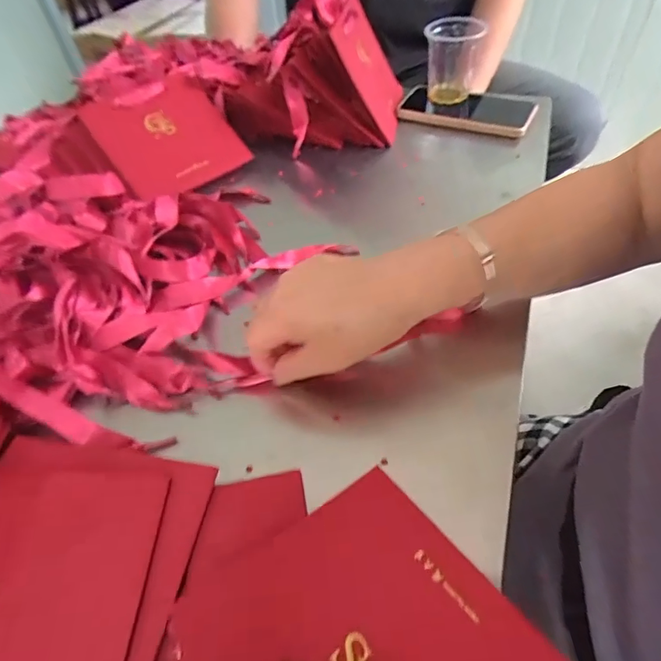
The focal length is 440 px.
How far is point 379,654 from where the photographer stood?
0.673 ft

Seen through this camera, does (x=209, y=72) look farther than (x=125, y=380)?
Yes

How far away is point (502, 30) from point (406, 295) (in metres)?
0.932

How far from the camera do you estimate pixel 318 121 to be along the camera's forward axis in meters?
0.520

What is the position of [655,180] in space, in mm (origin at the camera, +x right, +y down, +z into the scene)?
(198, -91, 267)

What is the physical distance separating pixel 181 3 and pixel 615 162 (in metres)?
2.679

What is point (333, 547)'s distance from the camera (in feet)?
0.788

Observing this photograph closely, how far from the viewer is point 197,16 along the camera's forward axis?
7.714 ft

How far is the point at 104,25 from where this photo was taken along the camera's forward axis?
209.7 cm

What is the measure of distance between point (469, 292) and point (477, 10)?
909 millimetres

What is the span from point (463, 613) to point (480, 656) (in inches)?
0.71

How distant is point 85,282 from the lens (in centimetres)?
36.4

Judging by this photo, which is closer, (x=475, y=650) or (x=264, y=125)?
(x=475, y=650)

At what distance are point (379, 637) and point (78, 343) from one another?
0.940 ft

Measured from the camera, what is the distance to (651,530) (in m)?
0.188

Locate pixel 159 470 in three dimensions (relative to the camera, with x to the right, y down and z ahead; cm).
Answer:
(-10.5, 8.6, 26.8)

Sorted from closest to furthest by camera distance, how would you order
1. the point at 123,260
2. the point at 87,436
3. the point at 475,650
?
the point at 475,650, the point at 87,436, the point at 123,260

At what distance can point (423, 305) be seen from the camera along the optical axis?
0.282 m

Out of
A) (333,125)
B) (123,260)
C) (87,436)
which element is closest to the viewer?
(87,436)

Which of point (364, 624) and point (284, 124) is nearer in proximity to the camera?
point (364, 624)

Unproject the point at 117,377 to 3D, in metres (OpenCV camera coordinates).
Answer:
(-0.159, 0.035, 0.326)

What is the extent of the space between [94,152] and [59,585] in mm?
442

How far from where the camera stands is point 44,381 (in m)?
0.316
